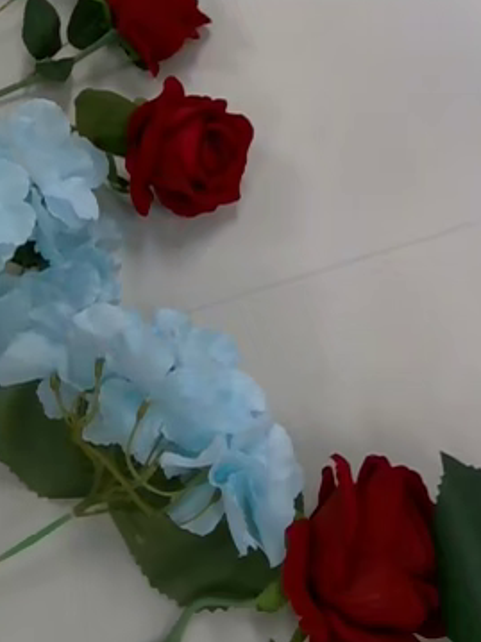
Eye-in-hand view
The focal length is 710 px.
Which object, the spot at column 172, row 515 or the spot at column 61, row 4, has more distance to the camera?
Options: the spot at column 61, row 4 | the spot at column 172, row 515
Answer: the spot at column 61, row 4
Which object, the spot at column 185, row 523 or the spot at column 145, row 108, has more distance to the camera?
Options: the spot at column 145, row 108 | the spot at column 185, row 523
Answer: the spot at column 145, row 108
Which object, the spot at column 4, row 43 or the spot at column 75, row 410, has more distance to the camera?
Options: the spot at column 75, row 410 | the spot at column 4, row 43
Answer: the spot at column 4, row 43
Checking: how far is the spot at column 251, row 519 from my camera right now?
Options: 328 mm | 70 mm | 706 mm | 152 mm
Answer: 328 mm
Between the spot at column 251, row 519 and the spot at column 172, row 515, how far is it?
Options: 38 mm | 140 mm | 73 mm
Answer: 38 mm
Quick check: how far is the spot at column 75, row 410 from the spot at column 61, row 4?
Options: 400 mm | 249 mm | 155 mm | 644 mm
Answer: 400 mm
